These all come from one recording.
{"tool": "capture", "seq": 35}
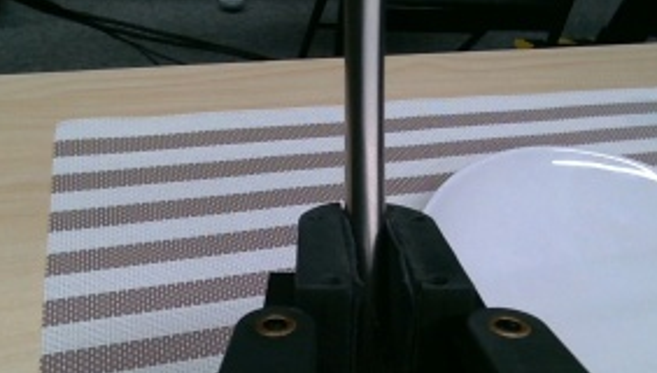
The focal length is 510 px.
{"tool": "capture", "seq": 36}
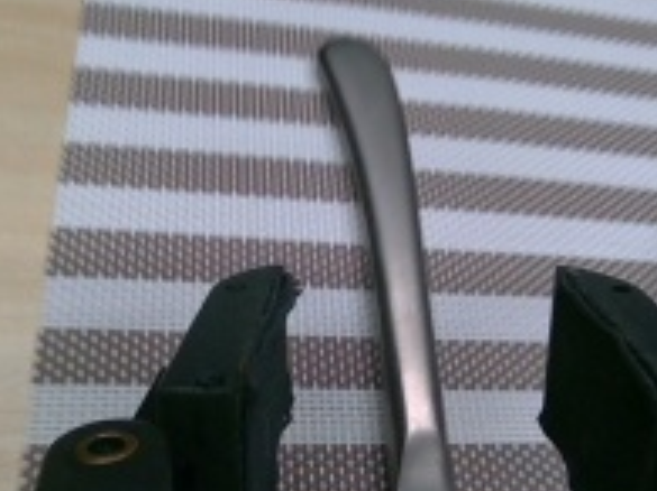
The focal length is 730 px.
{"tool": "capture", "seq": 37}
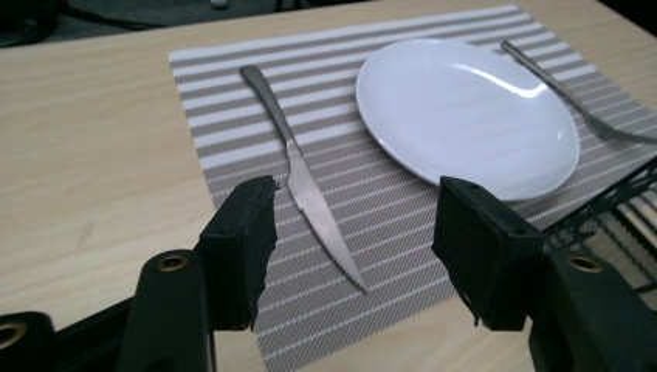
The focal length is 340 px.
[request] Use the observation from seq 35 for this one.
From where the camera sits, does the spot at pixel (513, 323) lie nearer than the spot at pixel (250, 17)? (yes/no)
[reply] Yes
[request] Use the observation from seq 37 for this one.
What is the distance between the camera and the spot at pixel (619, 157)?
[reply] I'd estimate 30.9 cm.
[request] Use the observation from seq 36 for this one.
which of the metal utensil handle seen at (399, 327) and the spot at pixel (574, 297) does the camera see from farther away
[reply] The farther one is the metal utensil handle seen at (399, 327).
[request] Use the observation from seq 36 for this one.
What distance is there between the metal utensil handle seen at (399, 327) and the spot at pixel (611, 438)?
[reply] Estimated: 7.0 cm.
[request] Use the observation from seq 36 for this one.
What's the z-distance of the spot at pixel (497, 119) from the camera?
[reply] The depth is 19.1 cm.
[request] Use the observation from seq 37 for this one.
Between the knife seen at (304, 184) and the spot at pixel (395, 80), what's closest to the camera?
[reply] The knife seen at (304, 184) is closest.
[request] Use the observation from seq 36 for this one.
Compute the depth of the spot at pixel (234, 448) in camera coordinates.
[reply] The spot at pixel (234, 448) sits about 7.5 cm away.
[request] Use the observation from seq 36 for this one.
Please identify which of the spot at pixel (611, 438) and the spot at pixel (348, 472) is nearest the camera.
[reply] I'd say the spot at pixel (611, 438).
